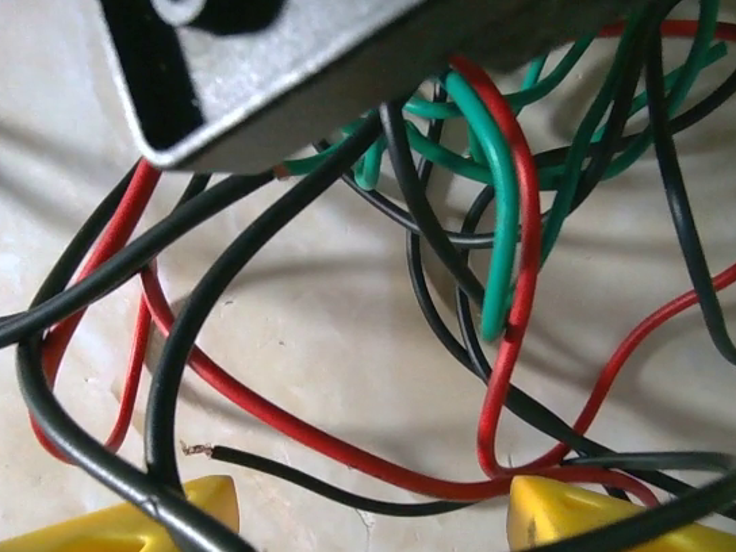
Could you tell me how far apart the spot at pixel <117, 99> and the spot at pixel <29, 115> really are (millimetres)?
21 millimetres
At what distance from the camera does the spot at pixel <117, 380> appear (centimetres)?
13.3 centimetres
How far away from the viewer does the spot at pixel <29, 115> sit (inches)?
4.9 inches
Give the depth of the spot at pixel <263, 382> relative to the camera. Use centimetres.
13.3 centimetres
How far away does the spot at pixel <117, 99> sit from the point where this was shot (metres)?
0.125 metres
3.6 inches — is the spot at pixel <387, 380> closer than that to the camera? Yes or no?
no
